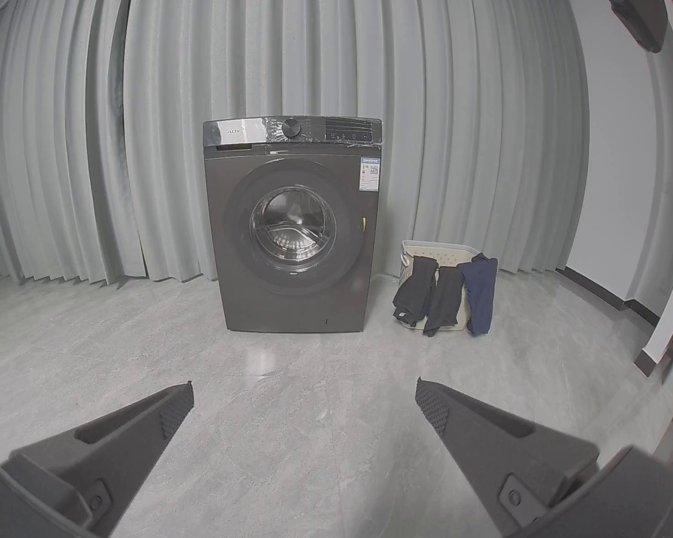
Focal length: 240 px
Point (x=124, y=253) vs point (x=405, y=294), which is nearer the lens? Point (x=405, y=294).
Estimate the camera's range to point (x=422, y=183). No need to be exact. ~55 inches.
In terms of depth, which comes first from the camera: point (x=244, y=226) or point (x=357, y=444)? Point (x=357, y=444).
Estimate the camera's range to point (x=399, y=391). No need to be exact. ~30 inches.
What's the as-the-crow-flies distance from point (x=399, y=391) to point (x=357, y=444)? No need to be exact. ~10 inches.
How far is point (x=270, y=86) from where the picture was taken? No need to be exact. ~38 inches.
